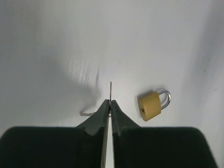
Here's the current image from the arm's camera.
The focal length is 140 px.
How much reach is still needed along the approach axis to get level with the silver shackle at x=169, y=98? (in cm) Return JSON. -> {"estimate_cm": 4.8}
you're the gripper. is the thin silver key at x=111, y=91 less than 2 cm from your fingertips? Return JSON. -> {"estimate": false}
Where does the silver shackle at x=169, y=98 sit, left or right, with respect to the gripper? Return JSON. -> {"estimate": "right"}
